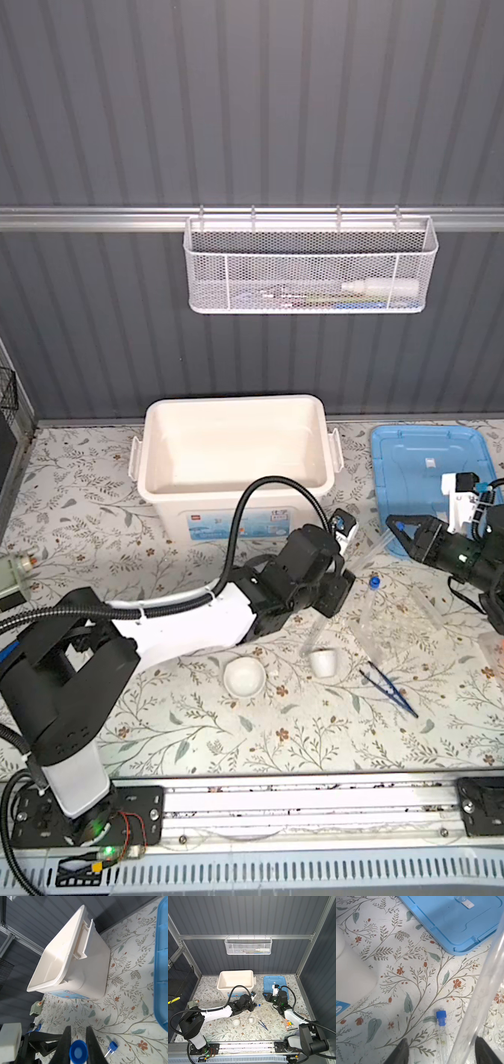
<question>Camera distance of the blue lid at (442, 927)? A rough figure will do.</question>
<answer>254 mm or so.</answer>
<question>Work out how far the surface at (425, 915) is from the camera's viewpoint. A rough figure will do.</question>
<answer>Somewhere near 271 mm.</answer>
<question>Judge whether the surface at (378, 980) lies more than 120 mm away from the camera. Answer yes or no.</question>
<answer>yes</answer>
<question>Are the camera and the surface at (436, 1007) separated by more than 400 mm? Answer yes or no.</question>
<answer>no</answer>
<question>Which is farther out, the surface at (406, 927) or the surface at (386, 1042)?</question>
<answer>The surface at (406, 927) sits farther back.</answer>
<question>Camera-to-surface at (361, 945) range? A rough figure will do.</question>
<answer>I'd estimate 267 mm.</answer>
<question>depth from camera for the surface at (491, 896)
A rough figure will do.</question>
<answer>Looks like 271 mm.</answer>
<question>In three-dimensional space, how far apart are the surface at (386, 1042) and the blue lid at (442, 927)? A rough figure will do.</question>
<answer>roughly 221 mm</answer>
